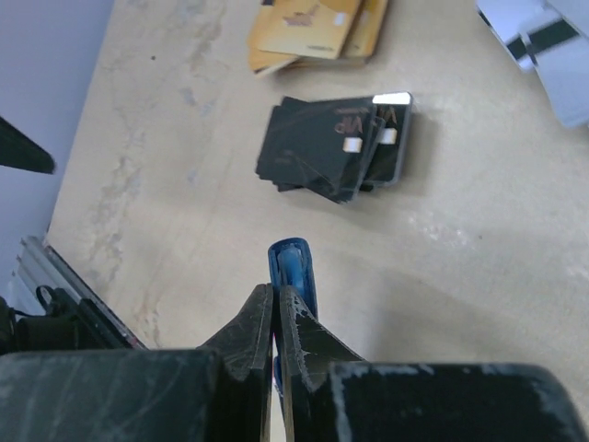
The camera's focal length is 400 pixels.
distance pixel <112, 277> to pixel <392, 205> (centimetres): 35.9
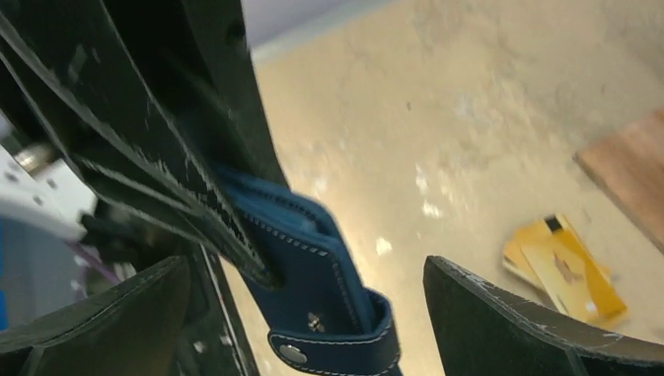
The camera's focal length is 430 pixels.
distance pixel <426, 46> to pixel <515, 282> (centimetres): 34.1
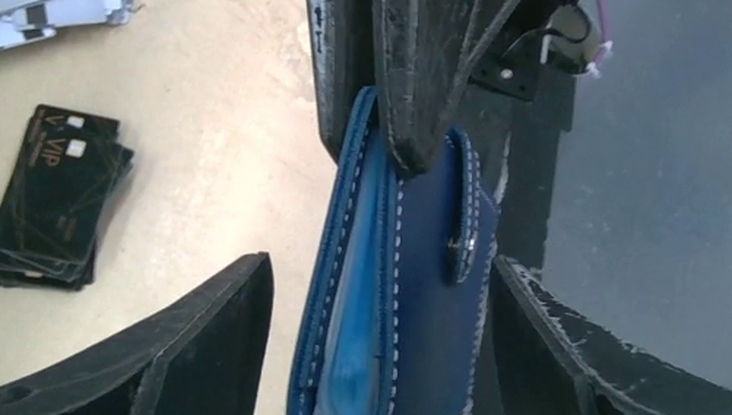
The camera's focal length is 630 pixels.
distance pixel <715, 243> to pixel <379, 376> (centimetres): 57.3
